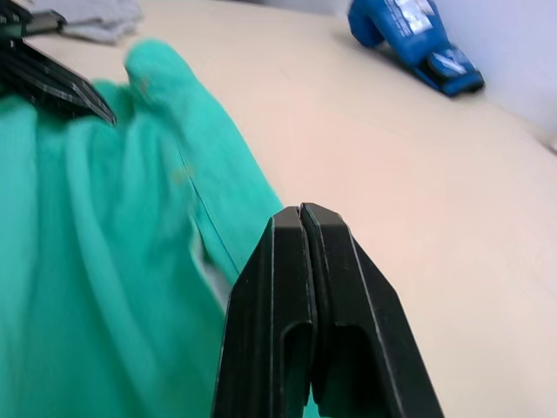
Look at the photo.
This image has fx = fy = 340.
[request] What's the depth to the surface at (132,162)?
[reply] 8.6 in or so.
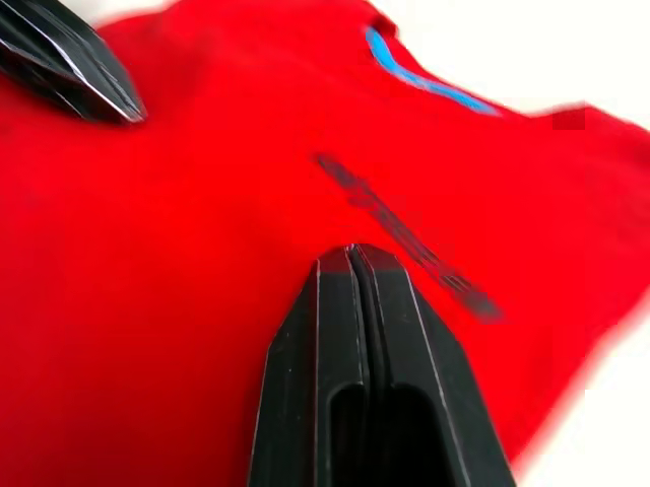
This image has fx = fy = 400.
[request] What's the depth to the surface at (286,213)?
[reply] 4.3 in or so.
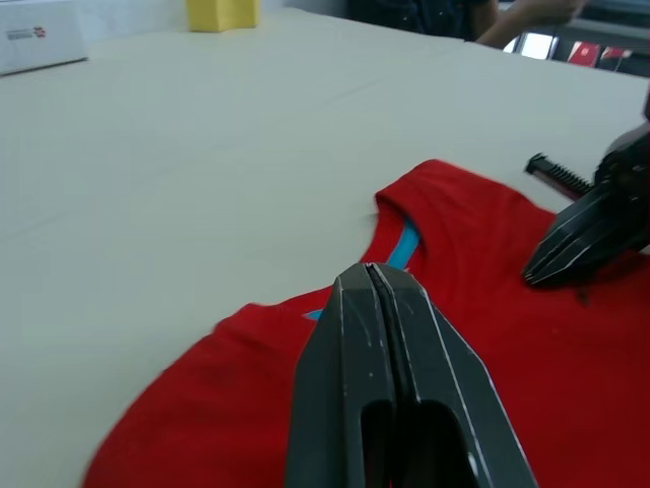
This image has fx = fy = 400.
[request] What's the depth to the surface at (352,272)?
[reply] 3.4 in or so.
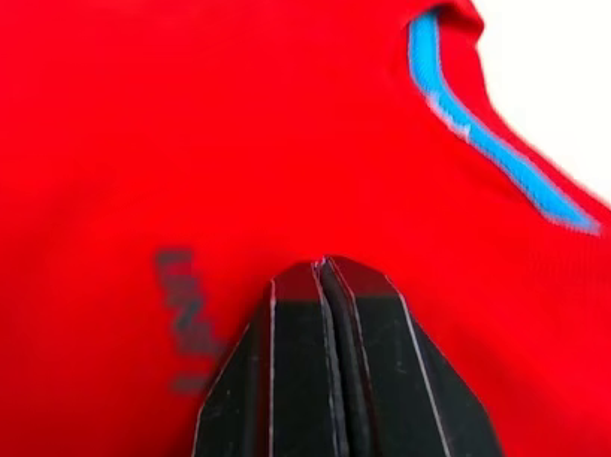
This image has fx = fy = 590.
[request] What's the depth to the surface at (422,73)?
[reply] 5.7 in or so.
